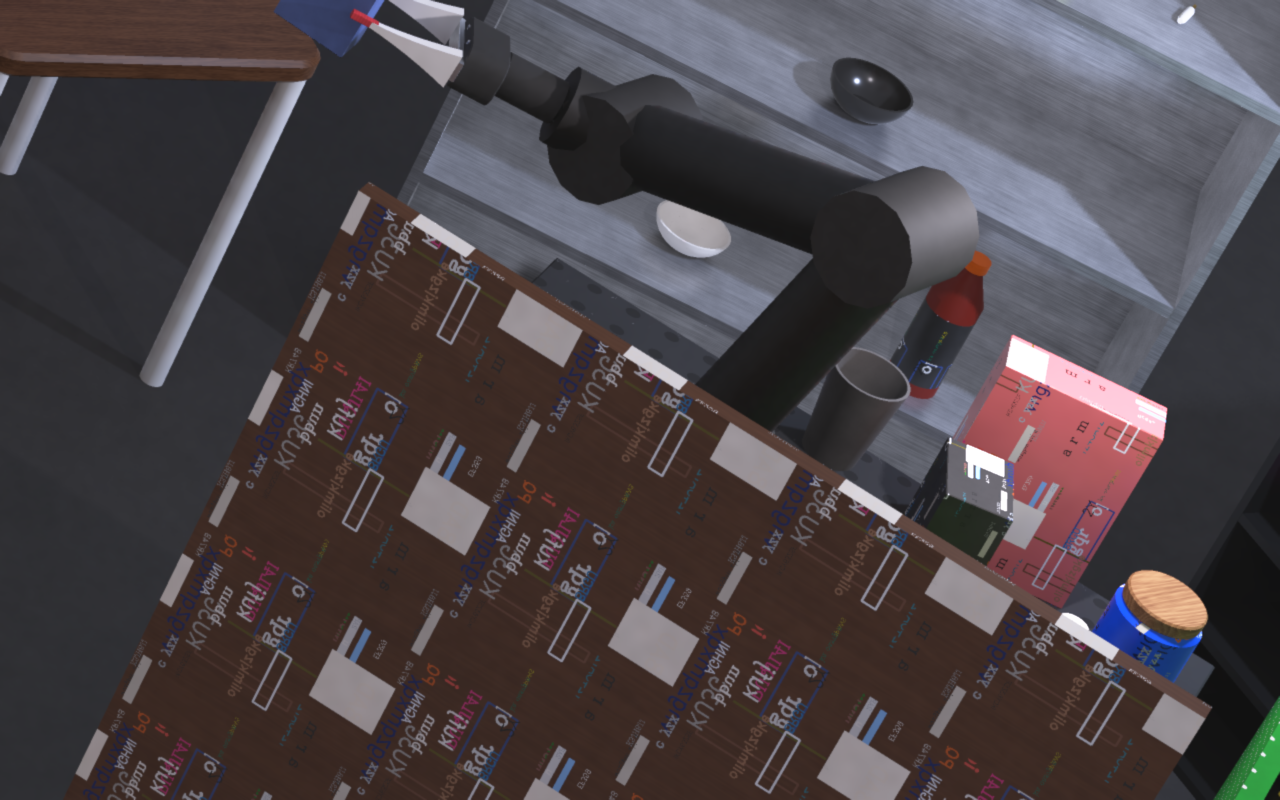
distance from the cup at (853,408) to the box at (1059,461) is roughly 20 centimetres
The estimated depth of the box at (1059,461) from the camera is 486 centimetres.
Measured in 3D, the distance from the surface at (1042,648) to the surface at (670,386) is 34 centimetres.
